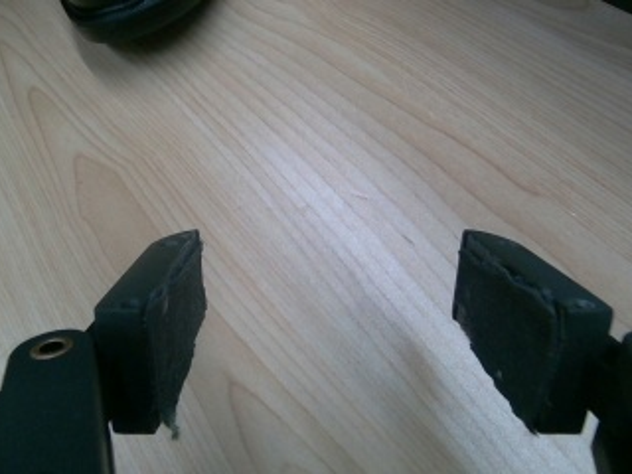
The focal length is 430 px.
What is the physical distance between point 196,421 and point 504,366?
0.328 ft

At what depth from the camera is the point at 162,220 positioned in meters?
0.17

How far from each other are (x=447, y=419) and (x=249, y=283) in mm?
79

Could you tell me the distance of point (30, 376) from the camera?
5.9 cm

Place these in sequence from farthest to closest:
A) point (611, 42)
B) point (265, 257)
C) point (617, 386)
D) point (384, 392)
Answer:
point (611, 42) > point (265, 257) > point (384, 392) > point (617, 386)

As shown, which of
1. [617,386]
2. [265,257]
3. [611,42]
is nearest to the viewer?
[617,386]

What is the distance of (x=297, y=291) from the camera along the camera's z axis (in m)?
0.15

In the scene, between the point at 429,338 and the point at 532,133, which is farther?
the point at 532,133

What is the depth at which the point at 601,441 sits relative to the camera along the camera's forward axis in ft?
0.23

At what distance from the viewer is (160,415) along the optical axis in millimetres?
72

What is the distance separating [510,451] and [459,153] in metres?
0.11

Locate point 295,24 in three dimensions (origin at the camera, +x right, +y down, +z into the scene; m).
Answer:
(-0.011, -0.106, 0.213)

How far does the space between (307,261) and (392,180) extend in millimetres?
47

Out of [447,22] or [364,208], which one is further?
[447,22]

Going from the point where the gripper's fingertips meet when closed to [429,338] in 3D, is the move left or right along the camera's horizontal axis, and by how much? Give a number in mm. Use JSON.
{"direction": "right", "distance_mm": 34}

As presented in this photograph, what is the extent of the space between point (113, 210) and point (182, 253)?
10.8 centimetres

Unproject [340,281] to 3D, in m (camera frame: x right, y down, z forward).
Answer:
(0.009, 0.016, 0.154)

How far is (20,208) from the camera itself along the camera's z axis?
18.2cm

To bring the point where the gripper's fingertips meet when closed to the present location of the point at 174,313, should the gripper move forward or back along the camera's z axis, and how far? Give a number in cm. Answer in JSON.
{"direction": "back", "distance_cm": 3.4}

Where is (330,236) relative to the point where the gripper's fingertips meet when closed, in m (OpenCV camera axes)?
(0.002, -0.009, 0.050)

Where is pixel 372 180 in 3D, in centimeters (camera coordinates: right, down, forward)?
(2.2, -2.2, 17.1)

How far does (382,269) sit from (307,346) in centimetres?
3.8

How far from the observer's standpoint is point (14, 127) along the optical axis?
8.01 inches

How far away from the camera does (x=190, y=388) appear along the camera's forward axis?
0.14 m

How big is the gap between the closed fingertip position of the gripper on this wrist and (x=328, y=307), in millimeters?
42

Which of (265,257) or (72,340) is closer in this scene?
(72,340)

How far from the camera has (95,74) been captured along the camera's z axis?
21.3cm
